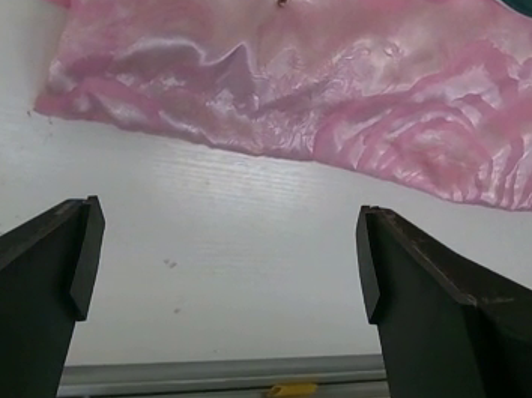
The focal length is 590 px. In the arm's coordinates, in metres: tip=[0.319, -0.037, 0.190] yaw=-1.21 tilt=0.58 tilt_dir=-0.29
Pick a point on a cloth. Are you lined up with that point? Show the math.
Cloth: pixel (391, 71)
Spot straight below the gripper: (117, 55)
Offset right in the image ~ 0.160 m
Offset up in the image ~ -0.026 m
Image right, in the arm's axes = (cos(yaw), sin(yaw)) = (cos(-1.21), sin(-1.21)) = (0.353, -0.936)
Image up, in the arm's axes = (-sin(yaw), cos(yaw)) = (0.936, 0.353)
Move = offset right * image right + offset up * image up = 0.160 * (0.353, -0.936) + (-0.026) * (0.936, 0.353) = (0.032, -0.159) m
Target = tip + move = (0.319, -0.037) + (0.032, -0.159) = (0.351, -0.196) m
Length of the move = sqrt(0.032**2 + (-0.159)**2) = 0.162 m
Lined up (within 0.02 m)? 0.162 >= 0.02, so no
